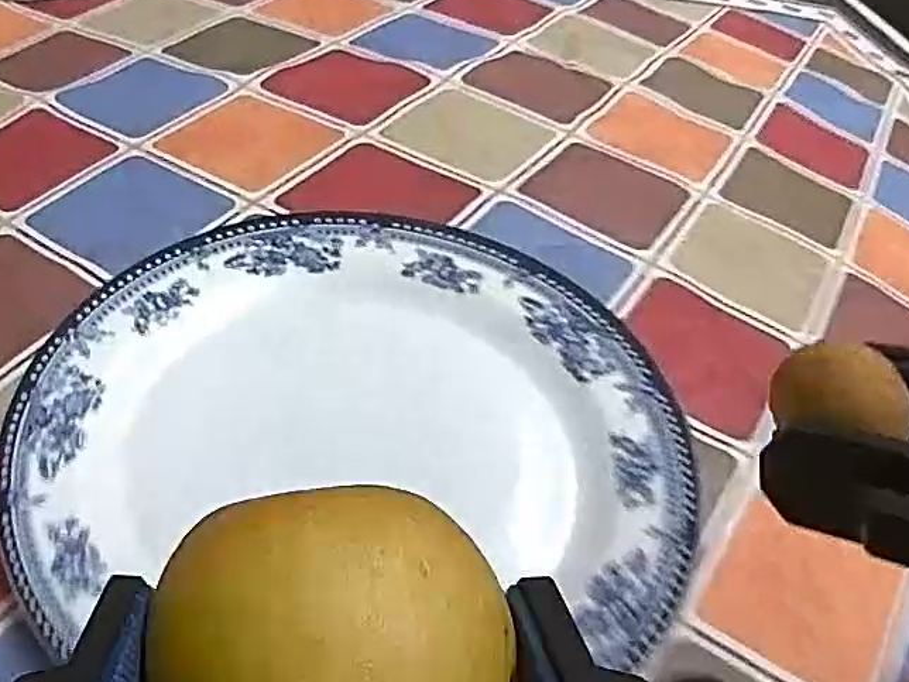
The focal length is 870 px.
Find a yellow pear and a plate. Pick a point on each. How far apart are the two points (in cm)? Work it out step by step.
Yellow pear: pixel (330, 661), depth ≈ 8.7 cm
Plate: pixel (196, 321), depth ≈ 30.4 cm
Gap across the image ≈ 6.8 cm
Depth gap = 30.4 − 8.7 = 21.7 cm
Total distance = √(gap across the image² + depth gap²) = √(6.8² + 21.7²) = 22.7 cm
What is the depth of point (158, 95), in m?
0.430
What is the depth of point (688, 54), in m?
0.504
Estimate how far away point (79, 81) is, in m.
0.439
